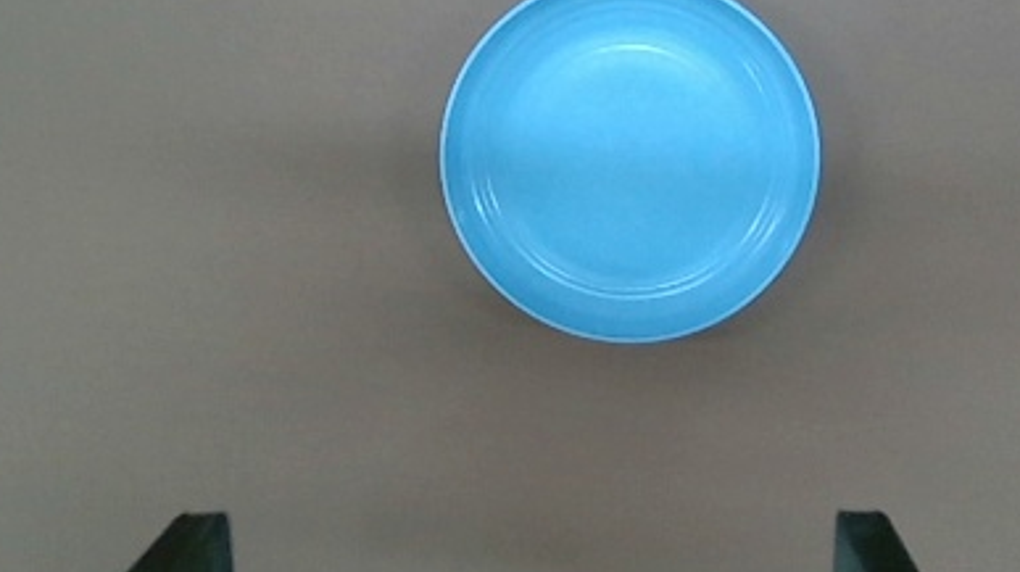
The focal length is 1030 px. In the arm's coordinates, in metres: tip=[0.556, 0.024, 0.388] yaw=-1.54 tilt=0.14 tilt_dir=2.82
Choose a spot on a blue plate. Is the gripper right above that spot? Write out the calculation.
Blue plate: at (631, 143)
Going straight down, the gripper lands at: (616, 107)
Gap right in the image: about 0.007 m
Gap up in the image: about -0.019 m
Image right, in the arm's axes = (cos(yaw), sin(yaw)) = (cos(-1.54), sin(-1.54)) = (0.031, -1.000)
Image up, in the arm's axes = (-sin(yaw), cos(yaw)) = (1.000, 0.031)
Move = gap right * image right + gap up * image up = 0.007 * (0.031, -1.000) + (-0.019) * (1.000, 0.031) = (-0.019, -0.008) m
Goal = tip + move = (0.556, 0.024) + (-0.019, -0.008) = (0.537, 0.016) m
Length of the move = sqrt((-0.019)^2 + (-0.008)^2) = 0.021 m
Lined up (within 0.02 m)? 0.021 >= 0.02, so no
